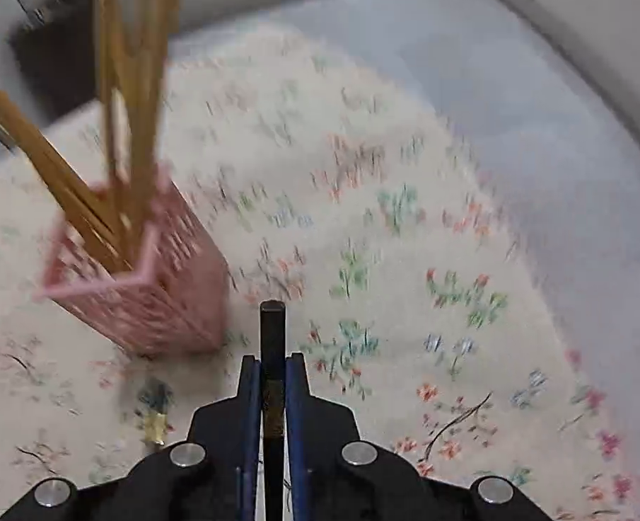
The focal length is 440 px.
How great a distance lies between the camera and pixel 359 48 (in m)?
0.89

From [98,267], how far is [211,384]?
0.333 feet

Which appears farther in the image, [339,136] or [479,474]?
[339,136]

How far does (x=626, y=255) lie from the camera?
20.47 inches

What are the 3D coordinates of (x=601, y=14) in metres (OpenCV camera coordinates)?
(0.512, -0.427, 0.559)

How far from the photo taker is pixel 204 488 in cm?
7.1

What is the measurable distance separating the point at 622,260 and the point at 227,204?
21.46 inches

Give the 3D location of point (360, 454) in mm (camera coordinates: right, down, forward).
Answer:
(8, 36, 75)

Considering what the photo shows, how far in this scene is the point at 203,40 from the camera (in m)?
1.04

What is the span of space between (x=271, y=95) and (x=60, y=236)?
0.808 ft

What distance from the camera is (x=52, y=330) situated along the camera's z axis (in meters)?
0.30

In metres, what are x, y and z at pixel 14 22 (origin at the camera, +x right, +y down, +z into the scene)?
(-0.774, -0.632, 0.799)

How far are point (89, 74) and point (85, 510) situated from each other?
1067mm

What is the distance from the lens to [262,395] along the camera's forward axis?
10.3cm

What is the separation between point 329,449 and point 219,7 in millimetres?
1234

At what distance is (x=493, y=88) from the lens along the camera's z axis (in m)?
0.74

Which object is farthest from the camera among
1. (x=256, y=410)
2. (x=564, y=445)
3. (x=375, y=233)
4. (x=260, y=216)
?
(x=260, y=216)

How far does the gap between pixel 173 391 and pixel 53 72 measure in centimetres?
94.7

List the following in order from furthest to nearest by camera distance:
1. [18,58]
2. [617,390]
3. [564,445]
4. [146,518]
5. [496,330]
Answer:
[18,58] > [617,390] > [496,330] > [564,445] > [146,518]

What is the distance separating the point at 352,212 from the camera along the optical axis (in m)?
0.31

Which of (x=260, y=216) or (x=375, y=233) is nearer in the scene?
(x=375, y=233)

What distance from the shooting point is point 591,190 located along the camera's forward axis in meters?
0.59

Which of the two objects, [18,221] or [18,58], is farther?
[18,58]
